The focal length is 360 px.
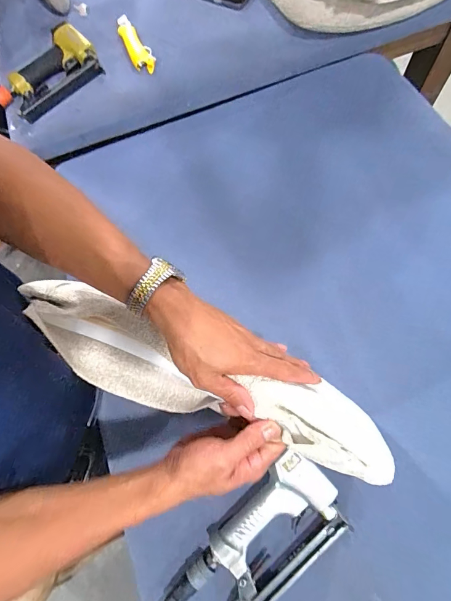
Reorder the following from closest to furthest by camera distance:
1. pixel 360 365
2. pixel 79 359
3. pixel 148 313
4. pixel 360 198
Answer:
pixel 148 313 < pixel 79 359 < pixel 360 365 < pixel 360 198

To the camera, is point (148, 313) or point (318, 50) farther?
point (318, 50)

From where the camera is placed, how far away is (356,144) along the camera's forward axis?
2.192 ft

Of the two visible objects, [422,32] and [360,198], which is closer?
[360,198]

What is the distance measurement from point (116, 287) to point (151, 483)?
0.186m

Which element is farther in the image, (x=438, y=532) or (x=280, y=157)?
(x=280, y=157)

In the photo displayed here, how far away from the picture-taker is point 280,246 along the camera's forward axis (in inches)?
24.45

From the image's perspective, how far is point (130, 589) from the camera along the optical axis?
43.63 inches

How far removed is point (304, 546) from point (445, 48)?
42.28 inches

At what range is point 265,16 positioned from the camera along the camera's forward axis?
2.456ft

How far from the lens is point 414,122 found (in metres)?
0.686

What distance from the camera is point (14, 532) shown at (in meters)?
0.308

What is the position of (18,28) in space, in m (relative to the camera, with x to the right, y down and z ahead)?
(-0.470, -0.617, 0.826)

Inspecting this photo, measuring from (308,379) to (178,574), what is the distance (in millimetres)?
325

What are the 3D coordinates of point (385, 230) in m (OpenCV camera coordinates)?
(0.265, -0.116, 0.602)

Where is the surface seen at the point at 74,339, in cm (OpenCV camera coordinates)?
(-16.4, 4.3, 39.6)

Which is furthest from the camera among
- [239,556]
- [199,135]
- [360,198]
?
[199,135]

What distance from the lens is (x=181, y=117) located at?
28.86 inches

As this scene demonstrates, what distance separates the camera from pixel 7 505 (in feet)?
1.056

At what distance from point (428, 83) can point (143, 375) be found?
105.3cm

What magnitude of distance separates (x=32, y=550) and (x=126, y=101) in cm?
74.8

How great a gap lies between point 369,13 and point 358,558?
0.900m

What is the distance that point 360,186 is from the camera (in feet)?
2.081
